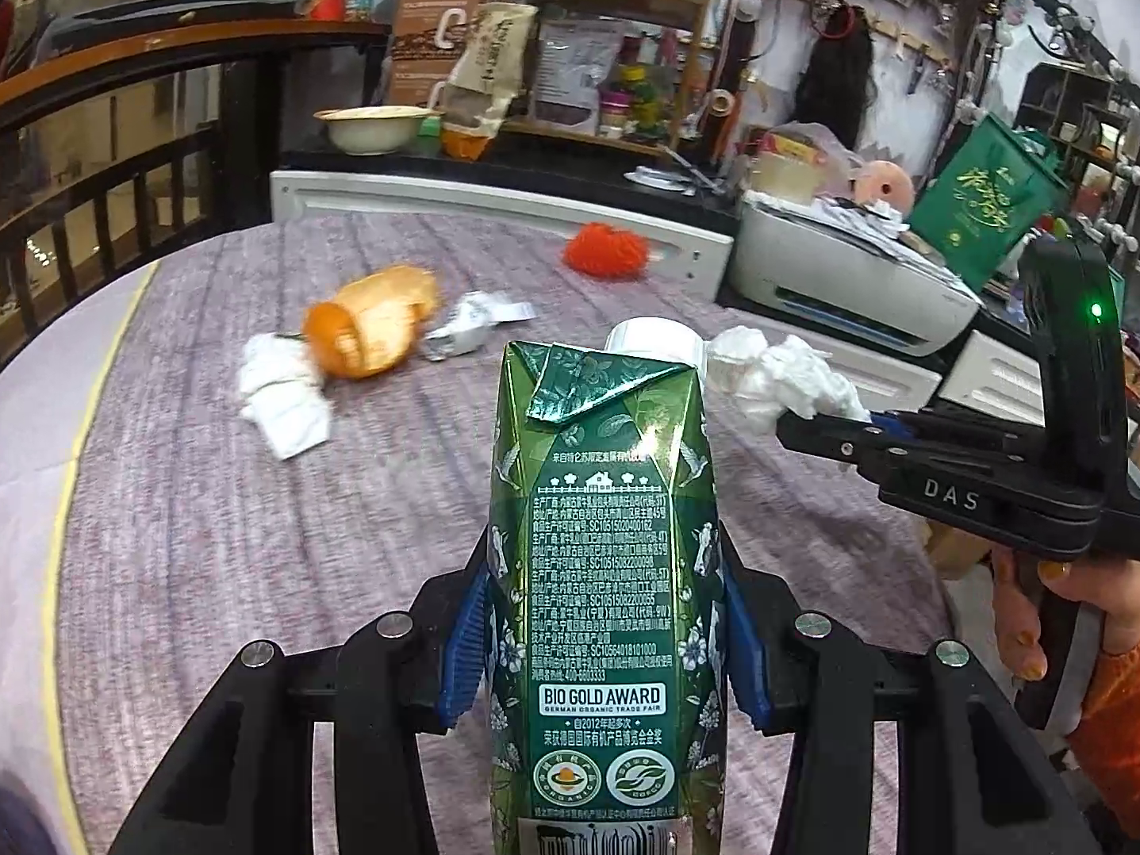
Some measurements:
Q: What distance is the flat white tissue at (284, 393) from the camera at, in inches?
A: ~8.9 inches
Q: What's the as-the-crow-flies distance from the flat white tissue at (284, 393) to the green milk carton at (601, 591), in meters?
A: ~0.230 meters
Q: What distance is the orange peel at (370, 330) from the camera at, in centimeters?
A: ~26.4 centimeters
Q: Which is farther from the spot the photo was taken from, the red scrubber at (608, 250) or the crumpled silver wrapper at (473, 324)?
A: The red scrubber
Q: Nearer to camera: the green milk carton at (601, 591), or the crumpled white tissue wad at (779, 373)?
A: The green milk carton
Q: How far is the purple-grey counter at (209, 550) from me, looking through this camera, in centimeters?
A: ~16.2 centimeters
